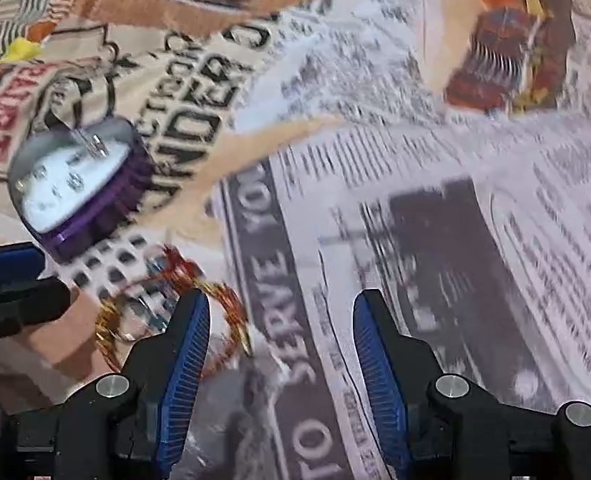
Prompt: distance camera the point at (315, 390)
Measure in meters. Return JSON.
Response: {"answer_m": 0.177}

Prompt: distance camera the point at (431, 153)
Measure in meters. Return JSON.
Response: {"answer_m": 0.258}

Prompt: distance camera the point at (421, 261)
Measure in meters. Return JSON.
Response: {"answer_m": 0.221}

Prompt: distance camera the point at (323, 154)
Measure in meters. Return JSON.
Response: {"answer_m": 0.241}

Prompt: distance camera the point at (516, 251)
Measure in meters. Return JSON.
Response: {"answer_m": 0.224}

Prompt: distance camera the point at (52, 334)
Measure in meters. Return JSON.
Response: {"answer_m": 0.188}

